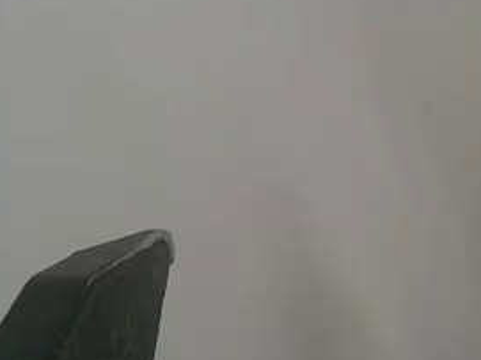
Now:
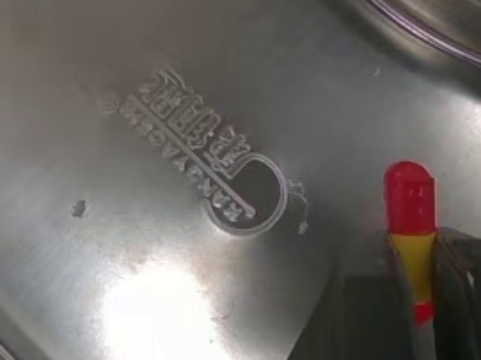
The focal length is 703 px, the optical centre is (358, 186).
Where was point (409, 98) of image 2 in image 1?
out of view
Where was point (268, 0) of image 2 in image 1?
out of view
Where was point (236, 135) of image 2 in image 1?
out of view
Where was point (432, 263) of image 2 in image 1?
on the gripper
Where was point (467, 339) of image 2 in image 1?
on the gripper
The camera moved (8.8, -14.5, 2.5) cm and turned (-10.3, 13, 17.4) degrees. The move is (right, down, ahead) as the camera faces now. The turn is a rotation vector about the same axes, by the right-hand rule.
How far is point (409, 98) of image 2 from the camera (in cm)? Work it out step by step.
Same point in image 1: out of view, so can't triangulate
Depth ≈ 13.6 cm
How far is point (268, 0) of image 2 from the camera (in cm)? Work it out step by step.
Same point in image 1: out of view, so can't triangulate
Depth ≈ 14.0 cm
